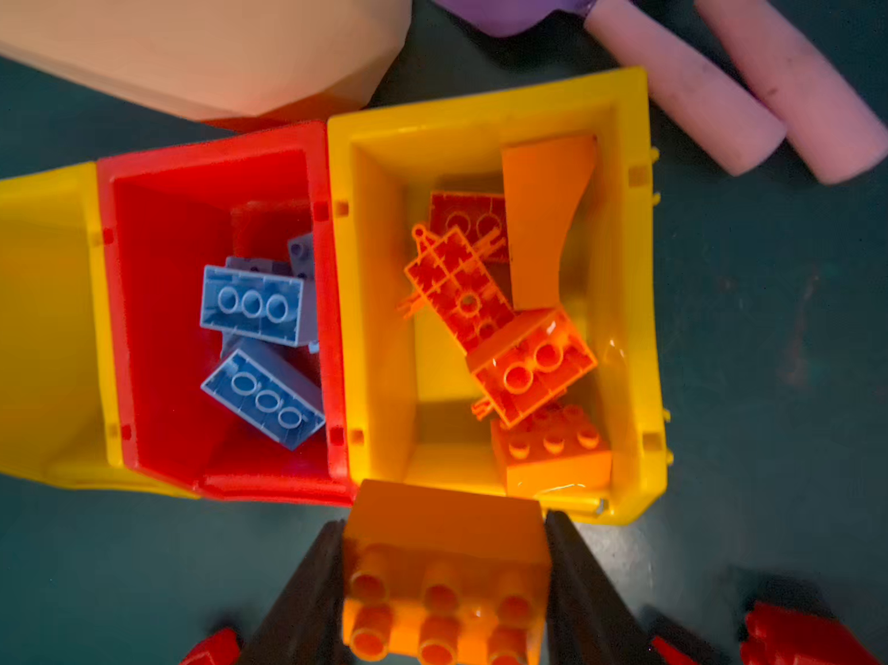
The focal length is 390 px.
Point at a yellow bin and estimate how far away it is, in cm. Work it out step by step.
Position in the image: (14, 233)
Opposite edges: (16, 178), (73, 487)
Apparent size = sqrt((73 - 16)**2 + (487 - 178)**2) = 314 px
Physical size ~ 18.0 cm
Depth = focal length * physical size / apparent size = 390 * 18.0 / 314 = 22.4 cm
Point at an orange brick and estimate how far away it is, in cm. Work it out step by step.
Position in the image: (554, 451)
Opposite edges: (496, 458), (604, 441)
Apparent size = sqrt((604 - 496)**2 + (458 - 441)**2) = 109 px
Physical size ~ 4.9 cm
Depth = focal length * physical size / apparent size = 390 * 4.9 / 109 = 17.5 cm
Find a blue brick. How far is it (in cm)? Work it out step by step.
Position in the image: (255, 381)
Opposite edges: (225, 358), (314, 432)
Apparent size = sqrt((314 - 225)**2 + (432 - 358)**2) = 116 px
Physical size ~ 6.3 cm
Depth = focal length * physical size / apparent size = 390 * 6.3 / 116 = 21.2 cm
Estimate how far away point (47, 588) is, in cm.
31.6
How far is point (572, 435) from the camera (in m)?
0.18
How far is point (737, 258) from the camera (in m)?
0.20
